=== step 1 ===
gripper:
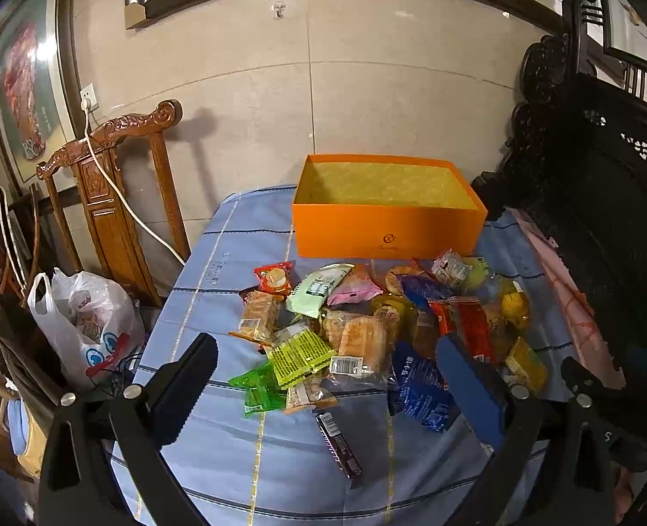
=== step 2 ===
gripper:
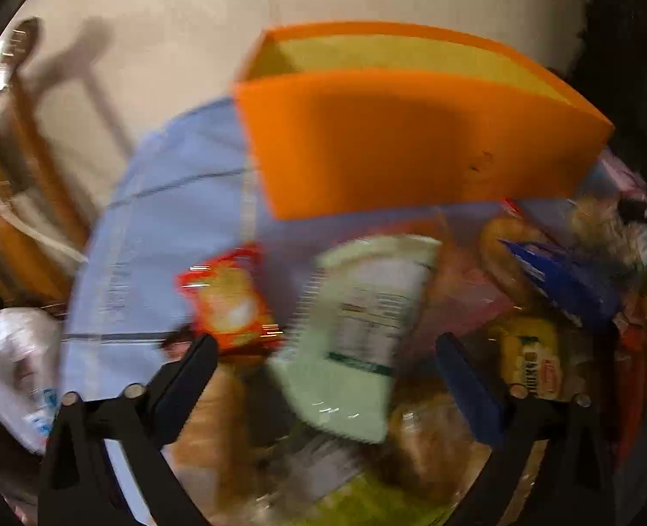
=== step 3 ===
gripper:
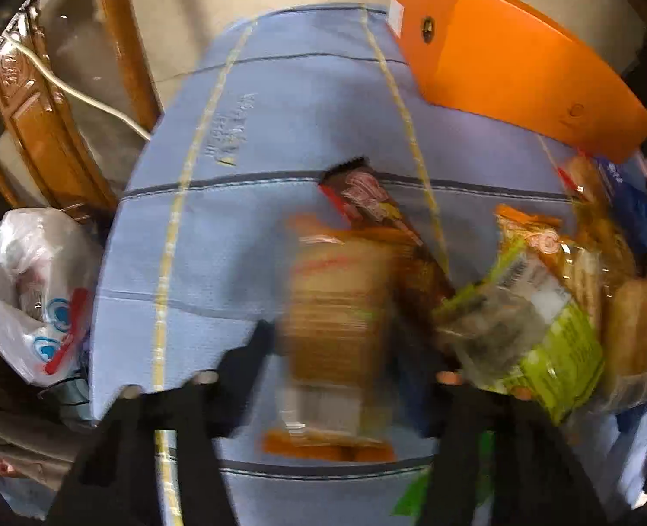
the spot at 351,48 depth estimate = 8.7 inches
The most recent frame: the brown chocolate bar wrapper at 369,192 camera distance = 5.4 inches
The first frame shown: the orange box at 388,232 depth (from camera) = 16.8 inches
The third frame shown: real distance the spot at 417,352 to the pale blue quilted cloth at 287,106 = 7.6 inches
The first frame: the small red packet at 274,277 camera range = 17.2 inches
